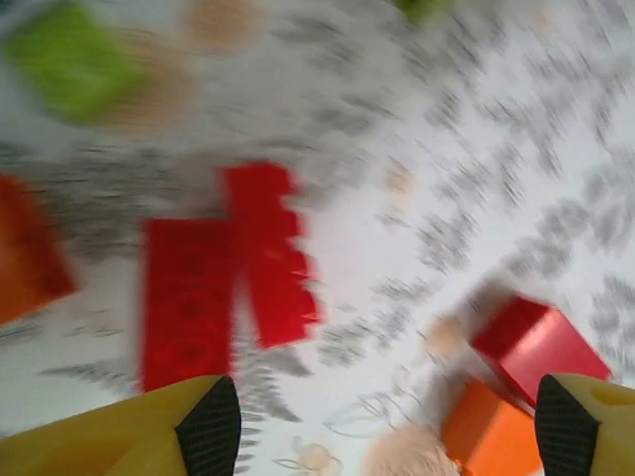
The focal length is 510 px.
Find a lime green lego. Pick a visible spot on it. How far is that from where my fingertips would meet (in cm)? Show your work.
Where the fingertips would meet: at (387, 398), depth ≈ 9.4 cm
Lime green lego: at (78, 66), depth ≈ 17.2 cm
Forward = object depth − fingertip depth = 17.2 − 9.4 = 7.8 cm
Right of the fingertips ≈ -10.5 cm
Down from the fingertips ≈ -8.5 cm
Total distance = √(forward² + right² + down²) = √(7.8² + (-10.5)² + (-8.5)²) = 15.6 cm
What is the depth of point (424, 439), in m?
0.215
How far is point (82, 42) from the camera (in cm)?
17.2
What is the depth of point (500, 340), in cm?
20.2
